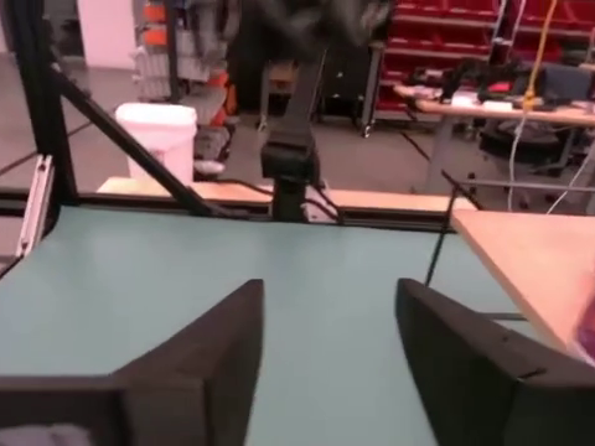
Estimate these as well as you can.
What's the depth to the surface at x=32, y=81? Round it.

Close to 53 cm.

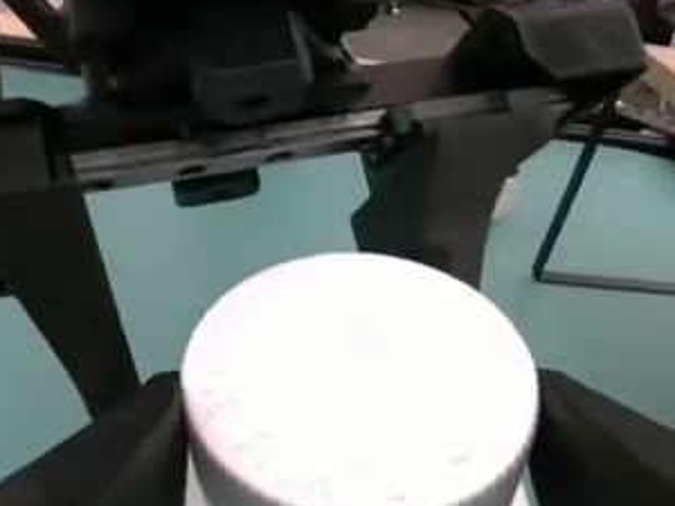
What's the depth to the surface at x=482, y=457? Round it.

Close to 9 cm.

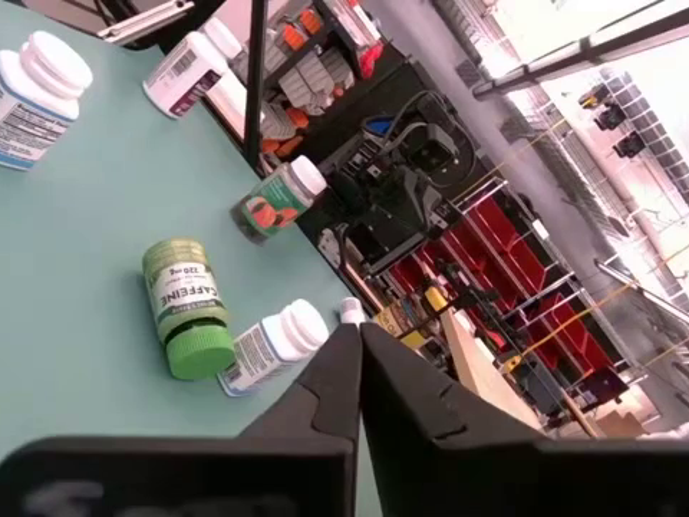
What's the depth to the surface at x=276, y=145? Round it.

Close to 342 cm.

